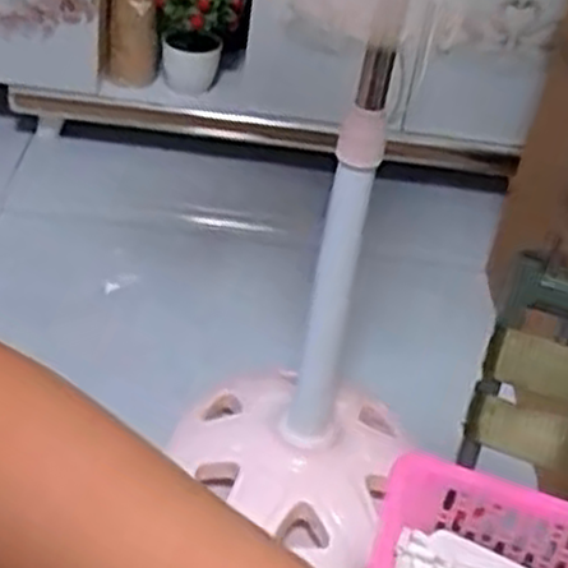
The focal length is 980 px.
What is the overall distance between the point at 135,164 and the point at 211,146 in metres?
0.130

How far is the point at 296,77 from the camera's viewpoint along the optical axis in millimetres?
1497

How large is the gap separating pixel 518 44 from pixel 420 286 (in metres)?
0.388

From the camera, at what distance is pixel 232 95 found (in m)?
1.592

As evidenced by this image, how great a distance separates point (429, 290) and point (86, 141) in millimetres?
590

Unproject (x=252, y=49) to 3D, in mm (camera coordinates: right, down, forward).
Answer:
(-50, -369, 1506)

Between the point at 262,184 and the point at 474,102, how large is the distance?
0.351 m

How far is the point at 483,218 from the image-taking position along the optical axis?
1514 millimetres

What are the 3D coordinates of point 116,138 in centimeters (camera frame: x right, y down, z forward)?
(-26.6, -23.1, 153.5)

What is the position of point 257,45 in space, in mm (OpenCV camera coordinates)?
(-42, -372, 1495)

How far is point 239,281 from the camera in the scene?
1.587 m

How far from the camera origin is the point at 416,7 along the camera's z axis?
1322 millimetres

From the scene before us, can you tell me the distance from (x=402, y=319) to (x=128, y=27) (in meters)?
0.596

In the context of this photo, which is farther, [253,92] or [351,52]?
[253,92]

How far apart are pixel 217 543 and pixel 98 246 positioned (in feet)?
4.404

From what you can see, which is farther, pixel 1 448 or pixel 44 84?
pixel 44 84

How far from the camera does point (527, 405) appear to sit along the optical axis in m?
0.691

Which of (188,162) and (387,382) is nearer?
(387,382)

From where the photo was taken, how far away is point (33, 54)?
1434 millimetres

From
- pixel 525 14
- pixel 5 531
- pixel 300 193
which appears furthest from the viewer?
pixel 300 193

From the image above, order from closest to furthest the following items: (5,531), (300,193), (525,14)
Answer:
(5,531)
(525,14)
(300,193)

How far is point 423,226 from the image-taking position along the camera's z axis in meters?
1.482

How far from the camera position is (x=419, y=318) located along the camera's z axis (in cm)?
142.0
